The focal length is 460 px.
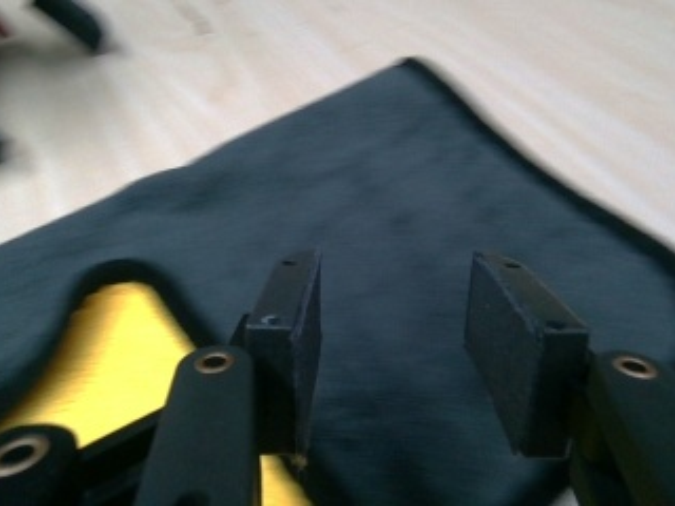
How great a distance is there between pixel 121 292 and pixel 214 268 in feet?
0.12

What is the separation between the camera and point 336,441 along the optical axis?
145 mm

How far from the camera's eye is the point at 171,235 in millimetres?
195

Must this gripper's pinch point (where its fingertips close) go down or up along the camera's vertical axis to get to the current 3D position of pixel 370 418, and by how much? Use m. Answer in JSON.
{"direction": "down", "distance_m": 0.047}

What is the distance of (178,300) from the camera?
17.7 centimetres

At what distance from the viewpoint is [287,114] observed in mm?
229

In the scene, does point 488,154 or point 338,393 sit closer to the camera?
point 338,393

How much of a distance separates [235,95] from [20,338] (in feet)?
0.50

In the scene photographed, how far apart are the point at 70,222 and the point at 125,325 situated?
0.06 meters

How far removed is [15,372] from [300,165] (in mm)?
133

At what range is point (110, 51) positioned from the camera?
28.0 centimetres

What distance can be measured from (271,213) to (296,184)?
0.75 inches

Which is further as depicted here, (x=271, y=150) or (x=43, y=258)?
(x=271, y=150)

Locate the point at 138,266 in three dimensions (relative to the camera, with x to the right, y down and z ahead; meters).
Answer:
(-0.079, 0.005, 0.184)

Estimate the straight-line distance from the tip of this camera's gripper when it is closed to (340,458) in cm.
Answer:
6.6

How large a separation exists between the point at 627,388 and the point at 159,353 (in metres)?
0.15

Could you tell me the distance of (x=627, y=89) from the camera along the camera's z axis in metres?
0.23

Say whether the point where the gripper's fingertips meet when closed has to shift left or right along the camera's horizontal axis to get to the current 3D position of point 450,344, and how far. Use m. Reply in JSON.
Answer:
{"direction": "right", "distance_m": 0.028}

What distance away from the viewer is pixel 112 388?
15.8cm

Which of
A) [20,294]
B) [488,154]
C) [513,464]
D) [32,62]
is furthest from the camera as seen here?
[32,62]

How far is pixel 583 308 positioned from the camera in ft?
0.54

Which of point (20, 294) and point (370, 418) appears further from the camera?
point (20, 294)

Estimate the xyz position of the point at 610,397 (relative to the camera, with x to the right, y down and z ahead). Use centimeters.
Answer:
(3.7, 1.9, 6.0)

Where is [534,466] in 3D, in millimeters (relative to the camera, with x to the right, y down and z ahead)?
(58, 63, 133)

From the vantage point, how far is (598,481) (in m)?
0.06

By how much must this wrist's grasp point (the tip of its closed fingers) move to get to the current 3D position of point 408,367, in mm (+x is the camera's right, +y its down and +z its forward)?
(13, 33, 45)

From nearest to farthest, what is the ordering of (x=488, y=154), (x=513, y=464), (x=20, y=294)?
(x=513, y=464) → (x=20, y=294) → (x=488, y=154)
